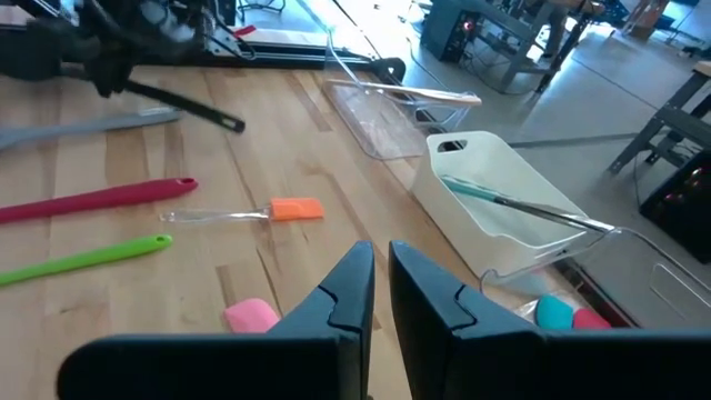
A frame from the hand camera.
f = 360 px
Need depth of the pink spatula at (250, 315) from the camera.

roughly 321 mm

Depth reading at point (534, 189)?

roughly 477 mm

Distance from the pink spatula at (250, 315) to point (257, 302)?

roughly 14 mm

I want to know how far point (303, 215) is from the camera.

roughly 422 mm

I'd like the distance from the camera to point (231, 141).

roughly 494 mm

